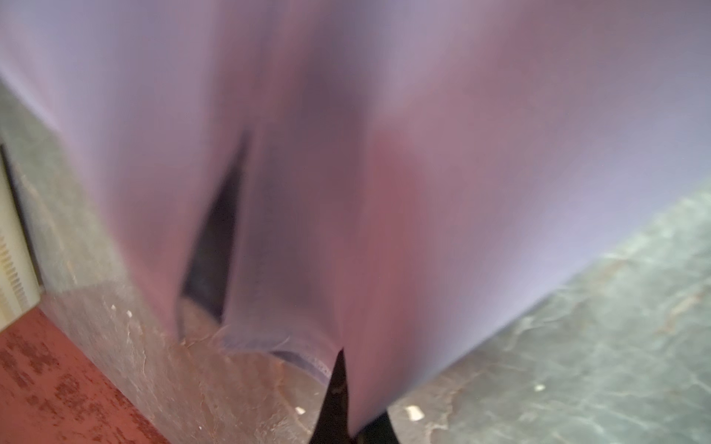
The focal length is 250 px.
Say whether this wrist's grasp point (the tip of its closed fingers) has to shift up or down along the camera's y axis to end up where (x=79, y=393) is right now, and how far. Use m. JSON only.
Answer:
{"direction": "down", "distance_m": 0.202}

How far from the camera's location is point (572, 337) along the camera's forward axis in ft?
0.233

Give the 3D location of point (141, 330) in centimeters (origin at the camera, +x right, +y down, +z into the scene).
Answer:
(-19.2, 9.4, 22.7)

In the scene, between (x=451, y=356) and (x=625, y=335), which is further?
(x=451, y=356)

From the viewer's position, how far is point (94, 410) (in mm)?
384

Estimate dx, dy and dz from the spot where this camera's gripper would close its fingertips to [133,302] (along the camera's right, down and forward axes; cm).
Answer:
(-18.4, 1.4, 11.4)

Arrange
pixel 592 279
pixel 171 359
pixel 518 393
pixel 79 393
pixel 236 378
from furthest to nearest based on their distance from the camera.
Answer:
pixel 79 393
pixel 171 359
pixel 236 378
pixel 518 393
pixel 592 279

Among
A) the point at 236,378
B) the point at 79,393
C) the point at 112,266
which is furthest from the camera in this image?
the point at 79,393

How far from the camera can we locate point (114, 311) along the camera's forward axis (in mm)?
238

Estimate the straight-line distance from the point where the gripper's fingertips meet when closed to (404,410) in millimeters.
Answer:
42

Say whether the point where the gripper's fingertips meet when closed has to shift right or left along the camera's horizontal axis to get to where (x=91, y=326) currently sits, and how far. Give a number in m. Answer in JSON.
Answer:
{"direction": "left", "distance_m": 0.314}

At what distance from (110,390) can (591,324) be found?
0.616 metres

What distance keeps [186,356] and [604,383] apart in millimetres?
253

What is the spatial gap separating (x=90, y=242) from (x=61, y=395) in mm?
377

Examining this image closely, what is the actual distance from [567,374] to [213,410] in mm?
267

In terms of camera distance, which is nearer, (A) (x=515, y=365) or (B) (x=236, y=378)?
(A) (x=515, y=365)

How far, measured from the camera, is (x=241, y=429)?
210mm

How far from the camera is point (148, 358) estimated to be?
249 millimetres

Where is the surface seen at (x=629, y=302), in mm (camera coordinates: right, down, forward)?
(69, 19, 62)

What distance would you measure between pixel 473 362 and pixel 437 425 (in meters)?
0.041

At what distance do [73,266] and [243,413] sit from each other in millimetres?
214

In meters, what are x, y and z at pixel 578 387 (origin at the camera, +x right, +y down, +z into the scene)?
(0.068, 0.048, 0.075)

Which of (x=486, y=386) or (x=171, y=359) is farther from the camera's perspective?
(x=171, y=359)

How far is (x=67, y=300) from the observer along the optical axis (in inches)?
11.84

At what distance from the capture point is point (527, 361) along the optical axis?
7.9 cm

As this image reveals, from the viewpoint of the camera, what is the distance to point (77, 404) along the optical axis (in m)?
0.380

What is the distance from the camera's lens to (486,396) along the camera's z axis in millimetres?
91
